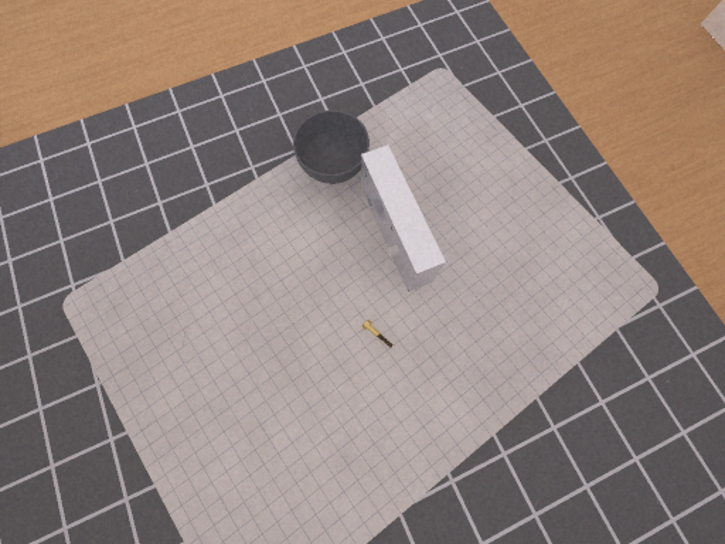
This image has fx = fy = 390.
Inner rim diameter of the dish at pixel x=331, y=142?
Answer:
0.067 meters
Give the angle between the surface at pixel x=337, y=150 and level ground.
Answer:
0°
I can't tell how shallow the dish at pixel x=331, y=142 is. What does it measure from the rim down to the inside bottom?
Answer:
0.023 meters
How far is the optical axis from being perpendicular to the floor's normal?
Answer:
73°
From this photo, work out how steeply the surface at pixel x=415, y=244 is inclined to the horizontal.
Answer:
0°
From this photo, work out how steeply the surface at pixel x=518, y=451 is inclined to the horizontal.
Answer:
0°
